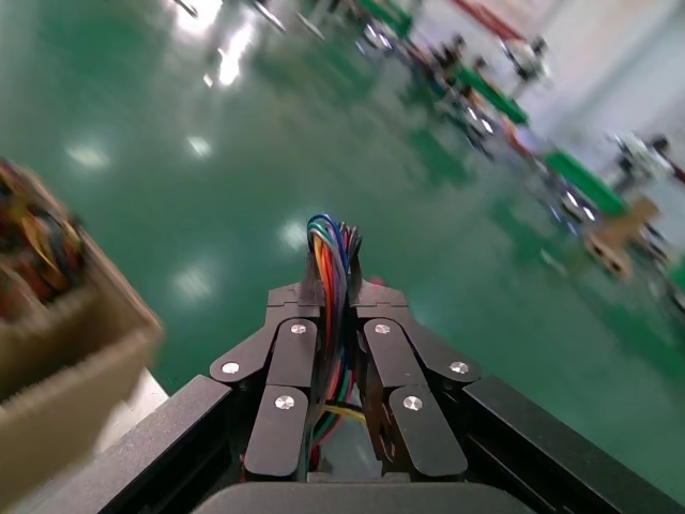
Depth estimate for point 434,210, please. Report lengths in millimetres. 3400 millimetres
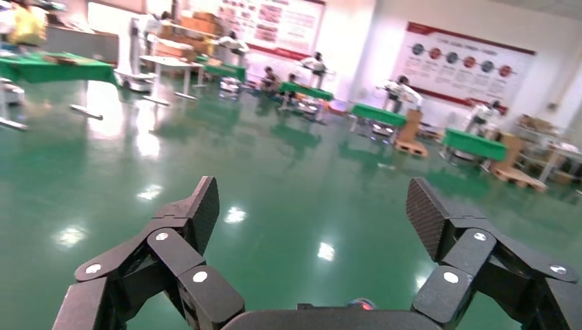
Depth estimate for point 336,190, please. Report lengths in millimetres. 3058 millimetres
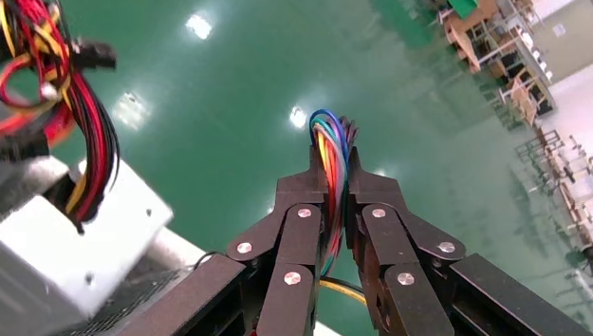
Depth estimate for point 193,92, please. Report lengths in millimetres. 1678 millimetres
